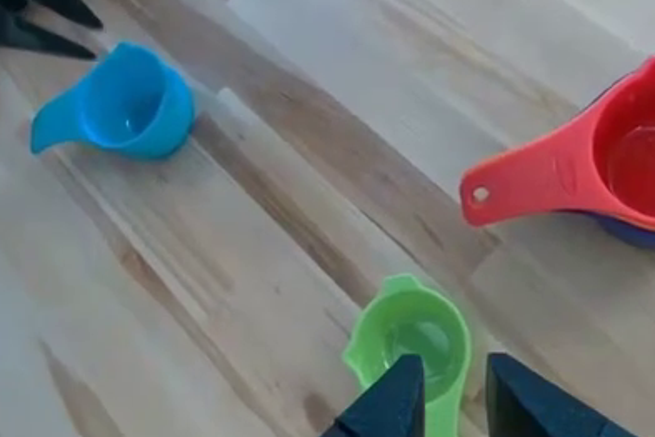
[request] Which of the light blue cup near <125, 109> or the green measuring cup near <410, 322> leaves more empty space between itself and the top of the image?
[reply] the green measuring cup
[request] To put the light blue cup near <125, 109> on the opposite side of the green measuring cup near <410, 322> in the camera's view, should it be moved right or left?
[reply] right
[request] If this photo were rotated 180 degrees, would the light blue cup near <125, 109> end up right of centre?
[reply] yes
